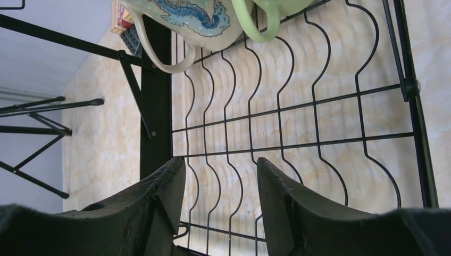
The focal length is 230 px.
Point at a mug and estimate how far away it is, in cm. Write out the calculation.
Pixel: (202, 20)
Opposite edges: (138, 36), (238, 36)
Apparent span = 238 − 138 = 100 px
Actual span ≈ 10.9 cm
Depth = focal length × actual span / apparent span = 230 × 10.9 / 100 = 25.1 cm
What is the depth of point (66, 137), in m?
0.767
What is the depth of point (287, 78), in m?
0.249
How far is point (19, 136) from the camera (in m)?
0.755
